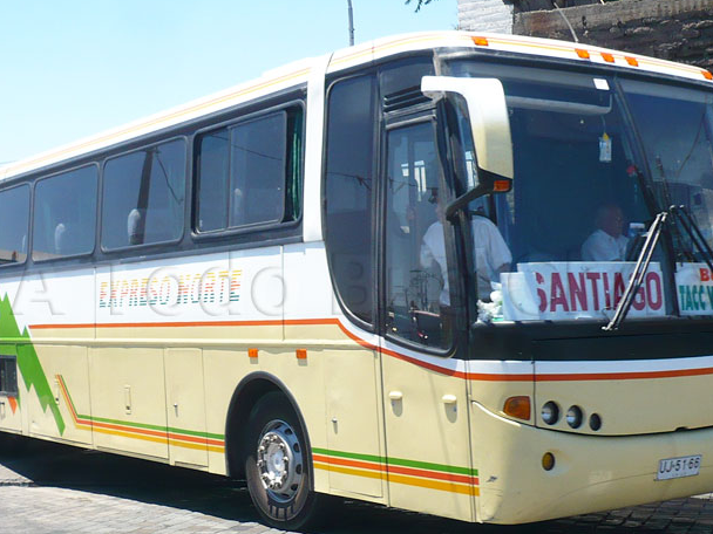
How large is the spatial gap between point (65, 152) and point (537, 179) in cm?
653

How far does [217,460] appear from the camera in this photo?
9280mm

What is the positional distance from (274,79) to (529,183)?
2.63 metres

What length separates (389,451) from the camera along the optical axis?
740 cm

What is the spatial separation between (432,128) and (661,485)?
256 centimetres

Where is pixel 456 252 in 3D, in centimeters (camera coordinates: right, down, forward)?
(58, -8, 682)

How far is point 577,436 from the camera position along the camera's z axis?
6773mm

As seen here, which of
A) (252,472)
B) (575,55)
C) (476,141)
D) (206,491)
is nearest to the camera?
(476,141)

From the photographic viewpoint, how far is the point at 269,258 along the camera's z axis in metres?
8.64

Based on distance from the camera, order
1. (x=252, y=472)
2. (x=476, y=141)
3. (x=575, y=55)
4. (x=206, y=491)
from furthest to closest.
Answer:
(x=206, y=491) → (x=252, y=472) → (x=575, y=55) → (x=476, y=141)

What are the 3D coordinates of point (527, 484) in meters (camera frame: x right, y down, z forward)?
(0.96, 1.23, 6.63)

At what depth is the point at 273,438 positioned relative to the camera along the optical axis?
8.64 m

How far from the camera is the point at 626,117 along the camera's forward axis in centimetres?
752

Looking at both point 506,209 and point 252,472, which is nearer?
point 506,209

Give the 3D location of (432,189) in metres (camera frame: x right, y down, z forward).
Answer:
(0.45, -0.47, 7.09)

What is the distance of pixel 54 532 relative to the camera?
9123mm

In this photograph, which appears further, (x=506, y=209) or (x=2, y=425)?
(x=2, y=425)

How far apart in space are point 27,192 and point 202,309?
423cm

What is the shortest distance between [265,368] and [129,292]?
2328mm

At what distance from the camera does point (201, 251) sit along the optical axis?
9.48m

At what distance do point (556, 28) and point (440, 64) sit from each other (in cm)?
857

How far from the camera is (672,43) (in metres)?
14.5

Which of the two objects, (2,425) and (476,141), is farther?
(2,425)
